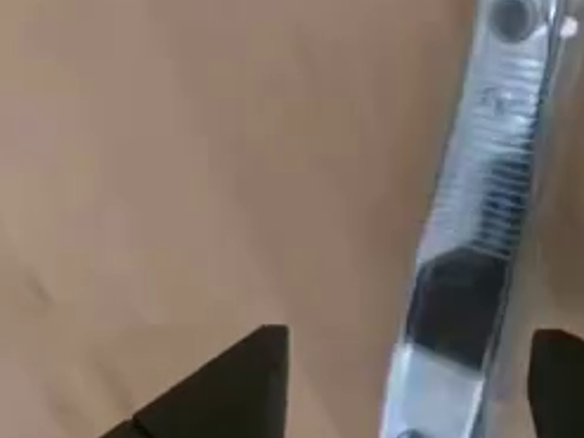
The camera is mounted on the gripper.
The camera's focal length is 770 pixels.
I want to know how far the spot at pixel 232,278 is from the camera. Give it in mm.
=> 143 mm
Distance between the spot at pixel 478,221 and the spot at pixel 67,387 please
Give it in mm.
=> 104 mm
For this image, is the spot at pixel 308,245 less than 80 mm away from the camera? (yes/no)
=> No
